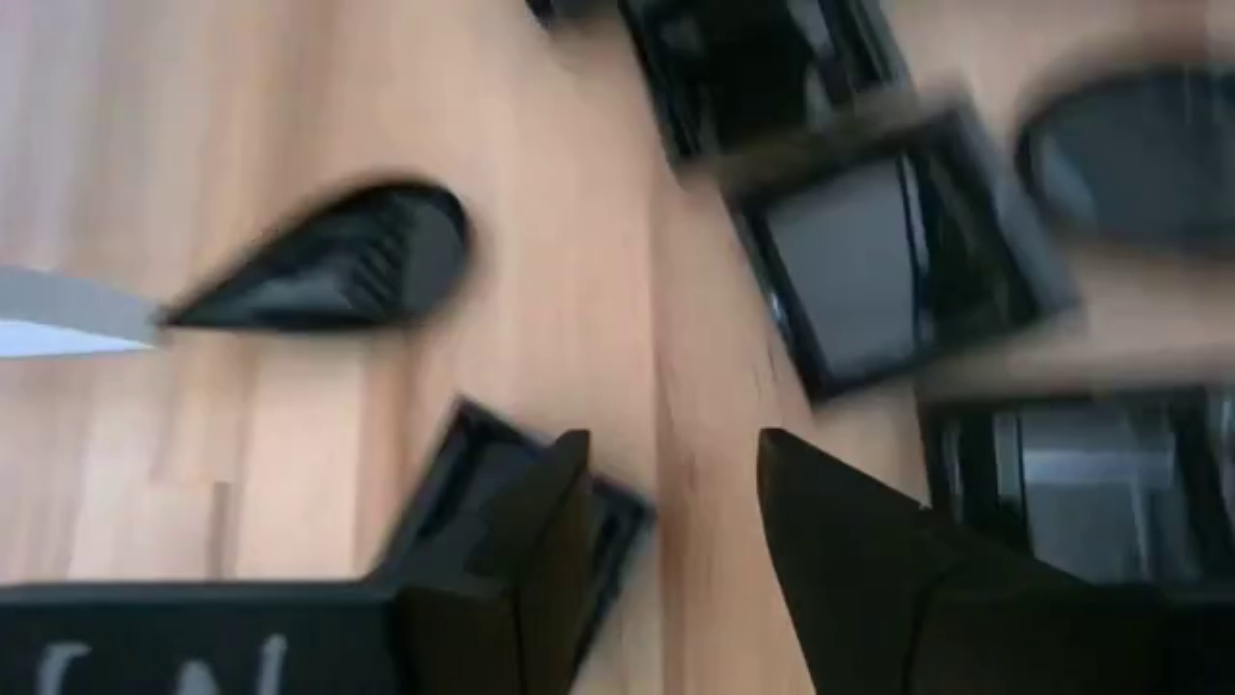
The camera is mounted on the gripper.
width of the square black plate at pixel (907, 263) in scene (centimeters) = 6.3
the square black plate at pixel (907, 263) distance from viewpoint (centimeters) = 14.9
